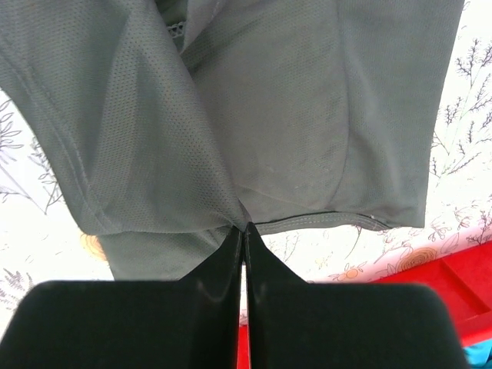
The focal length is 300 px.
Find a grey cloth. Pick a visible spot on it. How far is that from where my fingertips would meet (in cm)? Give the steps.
Where the fingertips would meet: at (243, 226), depth ≈ 14.9 cm
Grey cloth: at (282, 115), depth ≈ 17.3 cm
Forward = object depth − fingertip depth = 17.3 − 14.9 = 2.4 cm
Right of the fingertips ≈ 2.2 cm
Down from the fingertips ≈ -6.1 cm
Straight-line distance = √(forward² + right² + down²) = √(2.4² + 2.2² + (-6.1)²) = 6.9 cm
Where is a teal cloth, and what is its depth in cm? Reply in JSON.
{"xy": [479, 354], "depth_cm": 33.8}
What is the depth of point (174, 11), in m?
0.135
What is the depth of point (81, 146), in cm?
14.6
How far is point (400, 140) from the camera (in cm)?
19.2
